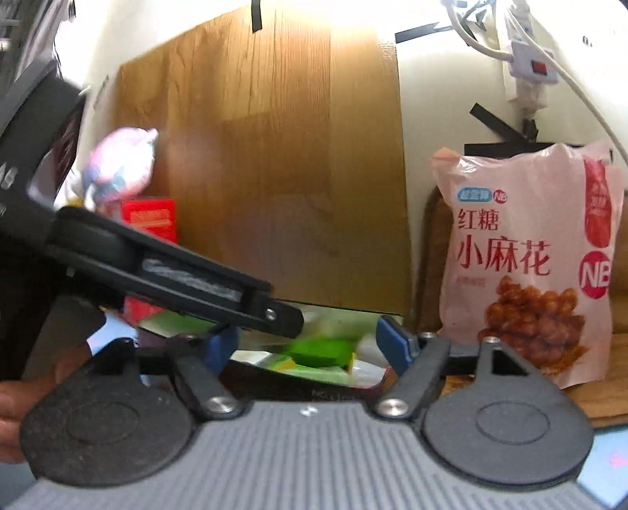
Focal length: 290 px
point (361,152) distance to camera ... 0.325m.
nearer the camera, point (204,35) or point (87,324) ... Point (87,324).
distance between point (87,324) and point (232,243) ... 0.352m.
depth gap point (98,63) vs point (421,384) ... 0.510m.
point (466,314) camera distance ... 0.248m.
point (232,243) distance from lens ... 0.441m.
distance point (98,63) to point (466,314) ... 1.060m.
